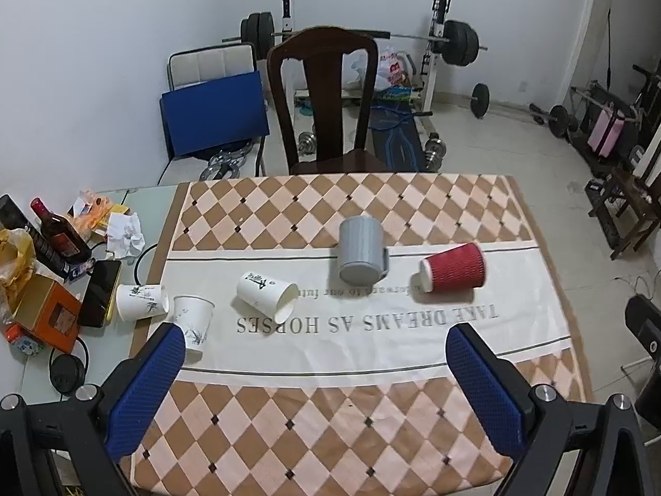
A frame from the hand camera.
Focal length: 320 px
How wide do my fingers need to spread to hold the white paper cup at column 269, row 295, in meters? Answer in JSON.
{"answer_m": 0.058}
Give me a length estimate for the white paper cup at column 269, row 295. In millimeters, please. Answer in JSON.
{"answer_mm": 106}
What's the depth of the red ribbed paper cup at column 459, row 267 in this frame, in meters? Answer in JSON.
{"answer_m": 0.504}
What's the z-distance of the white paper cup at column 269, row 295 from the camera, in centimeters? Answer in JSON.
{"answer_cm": 49.1}
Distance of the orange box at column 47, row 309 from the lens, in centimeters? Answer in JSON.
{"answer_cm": 41.9}
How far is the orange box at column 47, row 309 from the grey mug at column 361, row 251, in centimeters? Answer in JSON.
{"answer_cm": 58.9}
